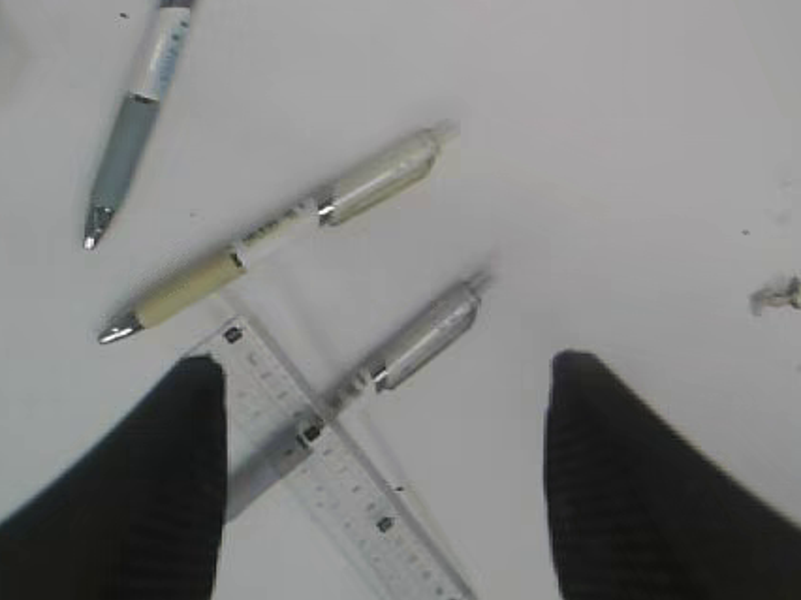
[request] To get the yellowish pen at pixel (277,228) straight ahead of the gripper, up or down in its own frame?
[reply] Down.
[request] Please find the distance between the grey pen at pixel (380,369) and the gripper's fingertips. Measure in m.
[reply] 0.225 meters.
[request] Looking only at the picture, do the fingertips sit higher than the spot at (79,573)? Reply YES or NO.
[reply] YES.
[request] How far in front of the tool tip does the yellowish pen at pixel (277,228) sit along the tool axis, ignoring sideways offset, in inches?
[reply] 7.9 inches.
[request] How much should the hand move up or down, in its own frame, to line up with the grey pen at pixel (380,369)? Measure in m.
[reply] Down: 0.116 meters.
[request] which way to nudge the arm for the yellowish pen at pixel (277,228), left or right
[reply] Left.
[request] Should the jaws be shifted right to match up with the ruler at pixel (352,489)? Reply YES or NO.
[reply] NO.
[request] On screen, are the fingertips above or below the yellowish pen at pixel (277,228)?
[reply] Below.
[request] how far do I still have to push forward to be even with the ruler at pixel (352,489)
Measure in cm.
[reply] 18.5 centimeters.
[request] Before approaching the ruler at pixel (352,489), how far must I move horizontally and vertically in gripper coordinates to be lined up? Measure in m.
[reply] Left: 0.011 meters / down: 0.164 meters.
